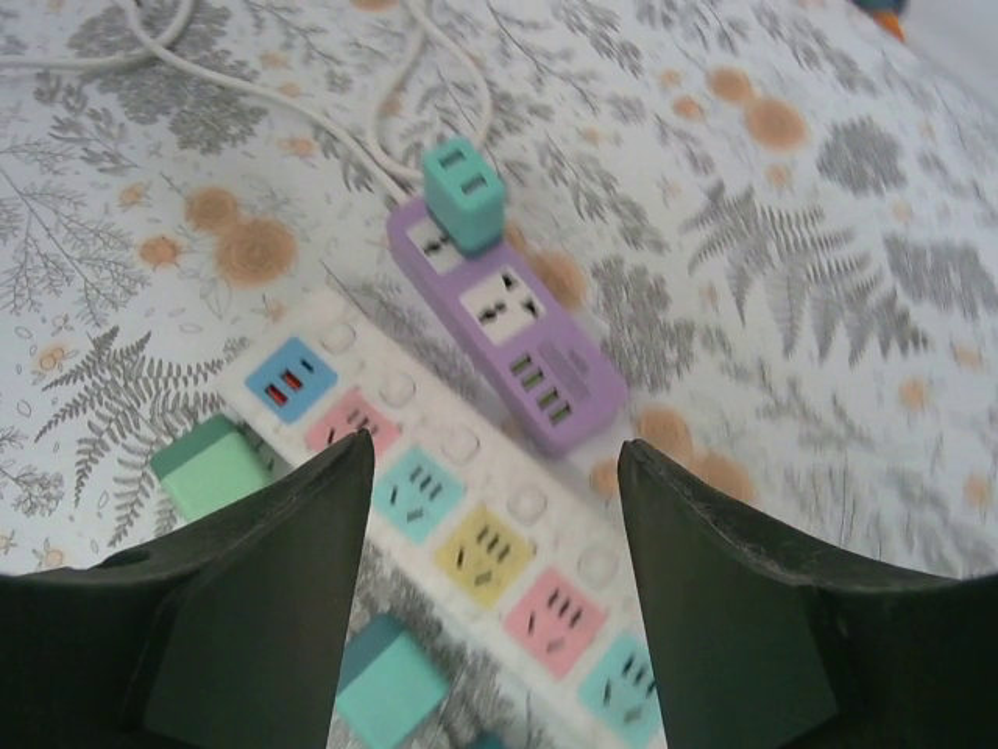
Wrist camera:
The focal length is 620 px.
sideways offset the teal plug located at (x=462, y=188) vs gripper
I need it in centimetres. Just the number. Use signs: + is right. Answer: -1.8
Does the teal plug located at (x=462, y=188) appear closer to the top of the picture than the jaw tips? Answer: yes
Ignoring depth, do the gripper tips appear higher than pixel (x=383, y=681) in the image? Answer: yes
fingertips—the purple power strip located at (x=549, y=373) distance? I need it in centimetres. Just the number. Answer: 16.0
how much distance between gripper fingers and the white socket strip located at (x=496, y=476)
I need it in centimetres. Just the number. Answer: 14.2
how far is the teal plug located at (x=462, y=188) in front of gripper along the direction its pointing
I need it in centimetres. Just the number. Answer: 16.9
